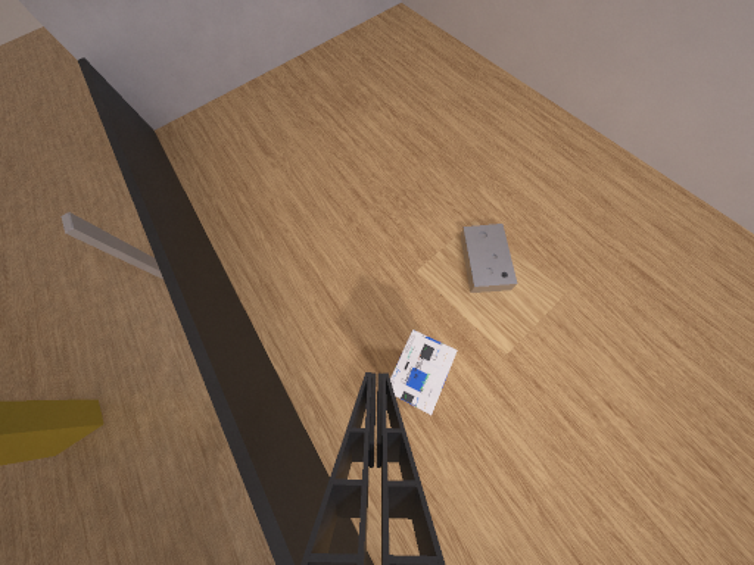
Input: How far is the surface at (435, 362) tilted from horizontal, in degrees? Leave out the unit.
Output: 0
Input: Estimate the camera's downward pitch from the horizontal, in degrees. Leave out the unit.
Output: 68
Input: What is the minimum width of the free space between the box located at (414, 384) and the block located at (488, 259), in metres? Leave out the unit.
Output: 0.190
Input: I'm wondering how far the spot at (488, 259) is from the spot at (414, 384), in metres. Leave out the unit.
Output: 0.393
